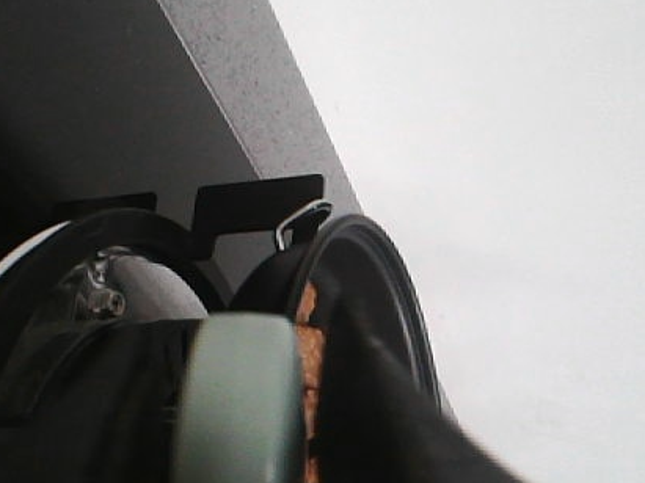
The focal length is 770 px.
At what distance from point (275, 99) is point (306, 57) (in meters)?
0.043

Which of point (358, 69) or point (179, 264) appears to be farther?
point (358, 69)

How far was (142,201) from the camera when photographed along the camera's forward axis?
279mm

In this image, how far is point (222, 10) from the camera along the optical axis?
35.6cm

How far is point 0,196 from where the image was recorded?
21.1 cm

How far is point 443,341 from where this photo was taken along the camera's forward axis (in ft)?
2.224

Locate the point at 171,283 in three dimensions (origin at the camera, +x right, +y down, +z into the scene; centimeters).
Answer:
(-5.1, 1.4, 25.8)

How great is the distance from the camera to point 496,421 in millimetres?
790

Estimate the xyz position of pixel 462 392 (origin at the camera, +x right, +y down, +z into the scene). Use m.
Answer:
(0.132, 0.143, 0.753)

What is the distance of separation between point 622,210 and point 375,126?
162 millimetres

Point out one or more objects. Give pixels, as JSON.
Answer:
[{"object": "meat", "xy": [306, 341]}]

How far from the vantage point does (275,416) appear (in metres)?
0.094

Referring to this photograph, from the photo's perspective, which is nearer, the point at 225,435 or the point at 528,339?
the point at 225,435

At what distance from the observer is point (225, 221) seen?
0.869ft

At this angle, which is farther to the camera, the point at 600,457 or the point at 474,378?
the point at 600,457

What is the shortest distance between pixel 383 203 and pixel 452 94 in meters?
0.114

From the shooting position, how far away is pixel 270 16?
0.410m

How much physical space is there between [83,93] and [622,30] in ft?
0.880
